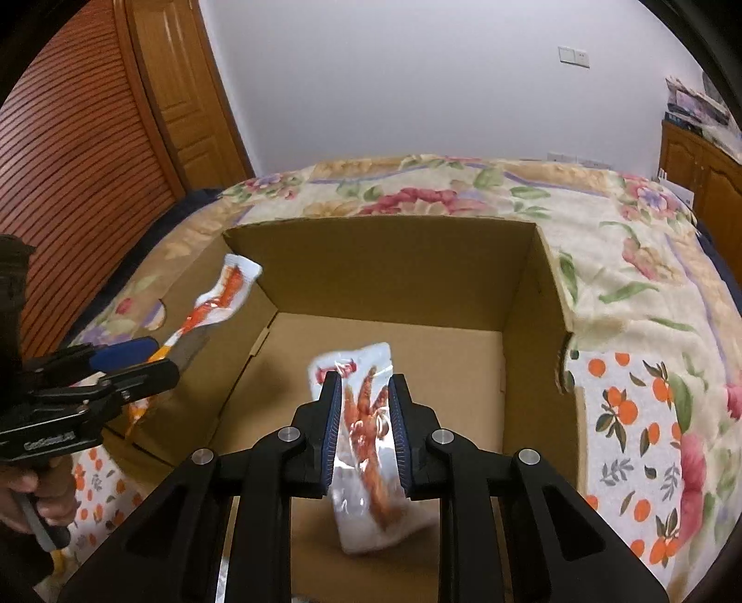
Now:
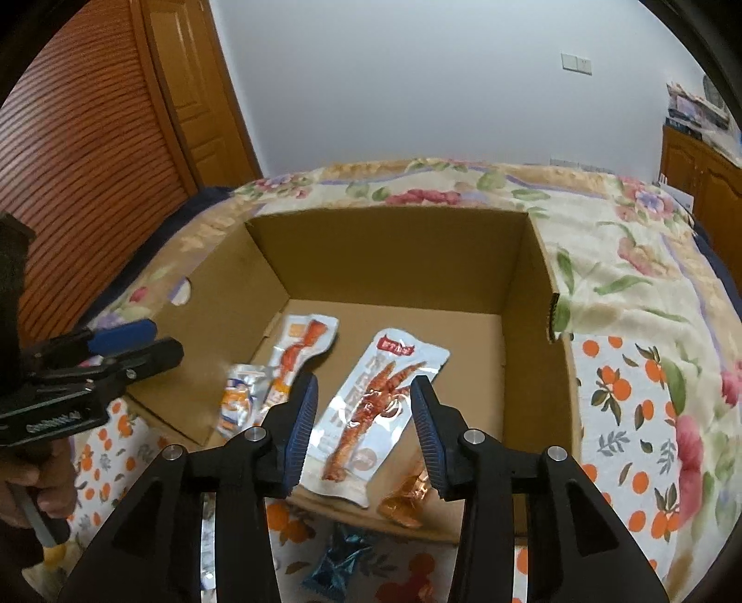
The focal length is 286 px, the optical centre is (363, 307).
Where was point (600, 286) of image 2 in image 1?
[605, 294]
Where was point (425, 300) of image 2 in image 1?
[418, 316]
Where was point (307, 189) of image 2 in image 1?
[296, 190]
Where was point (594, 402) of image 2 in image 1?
[599, 428]
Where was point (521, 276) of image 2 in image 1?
[526, 295]
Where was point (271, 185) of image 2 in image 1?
[259, 185]
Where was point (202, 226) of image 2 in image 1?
[188, 232]
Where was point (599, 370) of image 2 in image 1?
[605, 392]
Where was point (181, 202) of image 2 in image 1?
[168, 205]
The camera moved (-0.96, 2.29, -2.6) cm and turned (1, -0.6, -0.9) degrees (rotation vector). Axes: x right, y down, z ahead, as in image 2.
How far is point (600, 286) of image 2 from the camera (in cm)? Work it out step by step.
In image 1: (605, 294)
Lens distortion: too large to triangulate
Depth by eye ≈ 31.2 cm
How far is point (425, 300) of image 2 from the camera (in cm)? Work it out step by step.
In image 1: (418, 316)
Lens distortion: small
Corrected for the turn = (418, 316) rotated by (-1, 0.6, 0.9) degrees = (421, 322)
Disparity in y = 322 − 300 = 22 px
Pixels from centre = 322 − 307 = 15 px
Depth = (focal length × move down − pixels from centre × move ahead) ÷ disparity = (286 × 2.29 − 15 × (-2.6)) ÷ 22 = (654.94 − (-39)) ÷ 22 = 693.94 ÷ 22 = 31.5 cm
